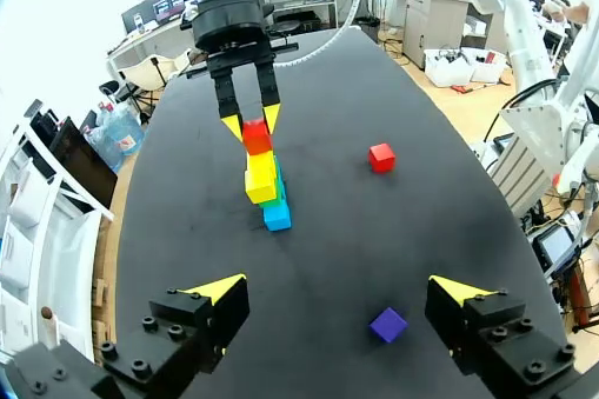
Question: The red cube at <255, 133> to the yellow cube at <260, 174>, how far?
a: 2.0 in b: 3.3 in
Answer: a

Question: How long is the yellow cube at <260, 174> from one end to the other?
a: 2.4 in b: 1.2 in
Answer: a

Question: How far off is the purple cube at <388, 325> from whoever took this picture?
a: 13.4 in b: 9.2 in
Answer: b

